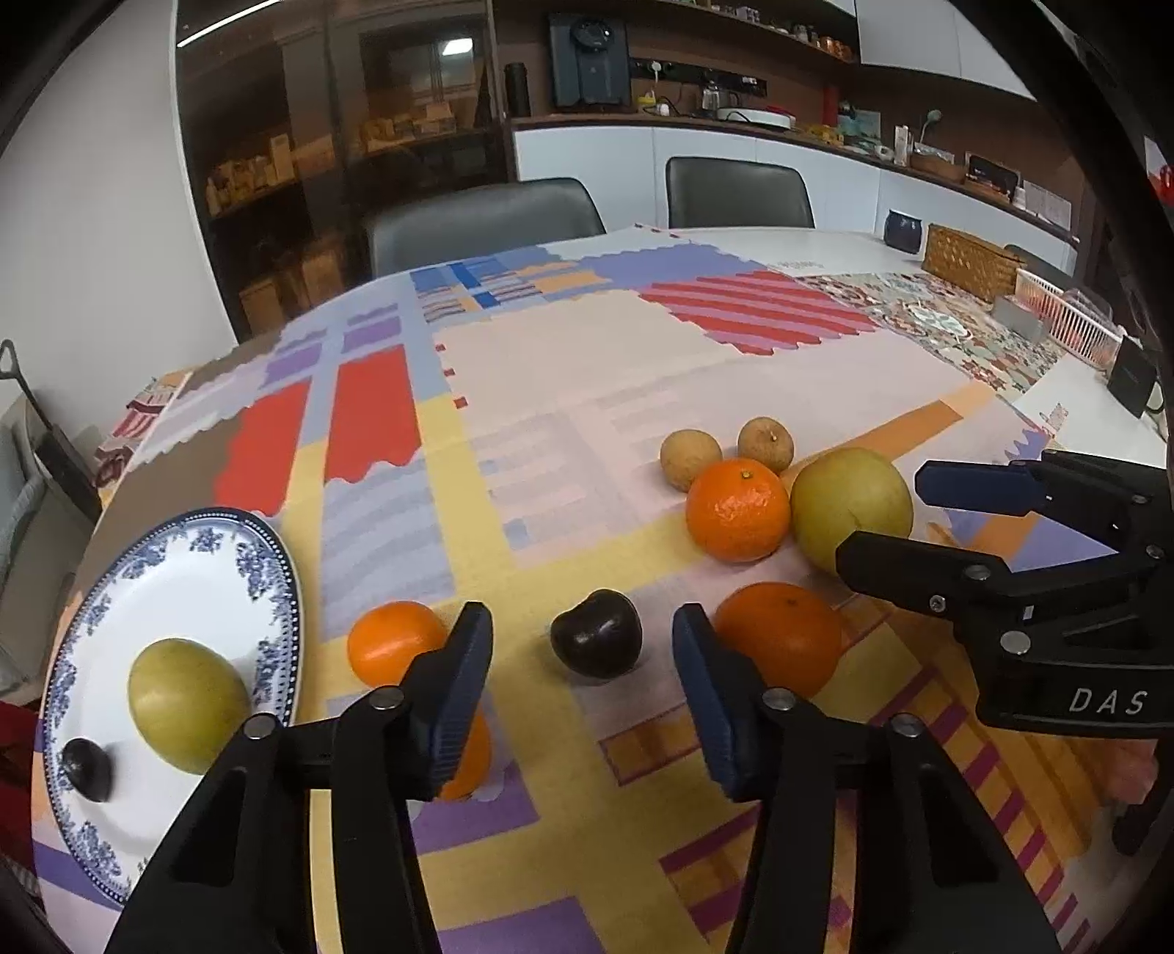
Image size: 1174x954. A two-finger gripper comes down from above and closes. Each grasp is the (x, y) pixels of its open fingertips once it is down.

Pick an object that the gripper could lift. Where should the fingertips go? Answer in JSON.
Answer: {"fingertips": [[522, 656], [673, 644]]}

